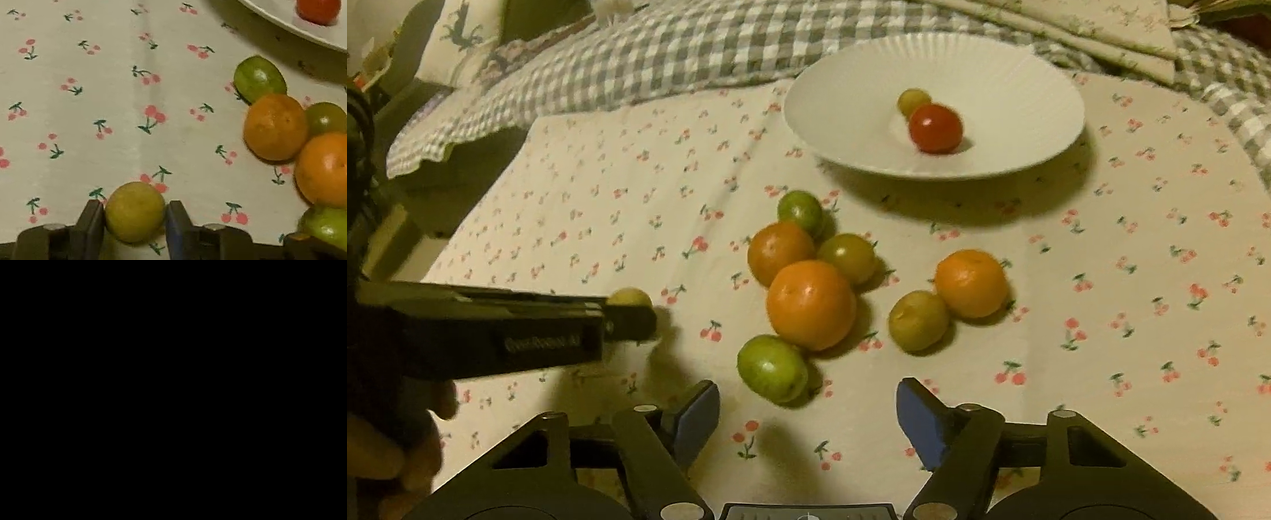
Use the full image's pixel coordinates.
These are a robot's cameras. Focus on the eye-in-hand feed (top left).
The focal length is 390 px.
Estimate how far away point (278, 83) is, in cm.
21.9
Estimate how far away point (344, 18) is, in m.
0.291
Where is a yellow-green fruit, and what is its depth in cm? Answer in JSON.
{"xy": [135, 211], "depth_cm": 14.4}
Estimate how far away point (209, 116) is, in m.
0.223
